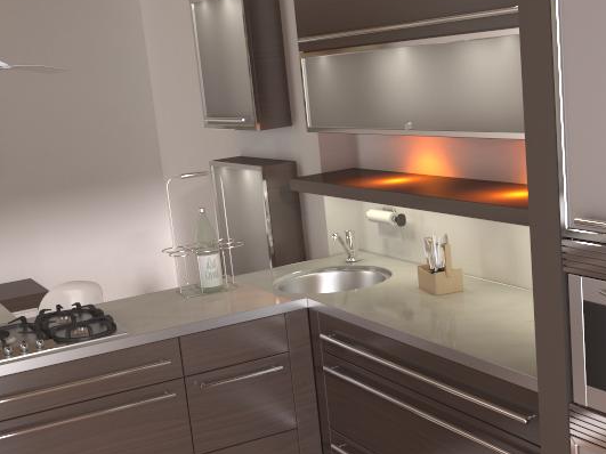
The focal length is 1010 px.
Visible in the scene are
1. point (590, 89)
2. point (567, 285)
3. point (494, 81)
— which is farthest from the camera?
point (494, 81)

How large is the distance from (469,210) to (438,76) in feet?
1.35

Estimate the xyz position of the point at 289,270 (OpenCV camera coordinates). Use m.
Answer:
(-0.06, 0.18, 4.05)

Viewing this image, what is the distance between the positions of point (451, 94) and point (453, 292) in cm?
73

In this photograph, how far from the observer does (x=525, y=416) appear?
2.51 metres

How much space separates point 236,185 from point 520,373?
230cm

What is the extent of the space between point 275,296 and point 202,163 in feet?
7.50

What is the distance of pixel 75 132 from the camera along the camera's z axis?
6.16 m

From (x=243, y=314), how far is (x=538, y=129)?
1.47m

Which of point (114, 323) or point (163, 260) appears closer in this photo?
point (114, 323)

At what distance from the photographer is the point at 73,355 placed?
320 cm

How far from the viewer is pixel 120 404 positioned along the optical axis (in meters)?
3.29

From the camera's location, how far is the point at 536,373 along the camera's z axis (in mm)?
2531

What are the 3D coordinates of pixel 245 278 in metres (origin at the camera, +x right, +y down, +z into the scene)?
(-0.23, 0.21, 3.99)

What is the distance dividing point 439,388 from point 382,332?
310 mm

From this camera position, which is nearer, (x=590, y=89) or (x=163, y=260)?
(x=590, y=89)

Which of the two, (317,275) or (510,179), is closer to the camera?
(510,179)

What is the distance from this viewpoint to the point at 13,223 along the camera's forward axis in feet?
19.8

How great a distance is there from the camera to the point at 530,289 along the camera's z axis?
336cm

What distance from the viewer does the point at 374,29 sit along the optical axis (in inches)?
130

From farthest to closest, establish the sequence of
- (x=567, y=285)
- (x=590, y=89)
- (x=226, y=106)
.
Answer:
1. (x=226, y=106)
2. (x=567, y=285)
3. (x=590, y=89)

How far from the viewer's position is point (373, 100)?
344cm

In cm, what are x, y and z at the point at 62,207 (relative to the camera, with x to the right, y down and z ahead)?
(-148, -12, 617)
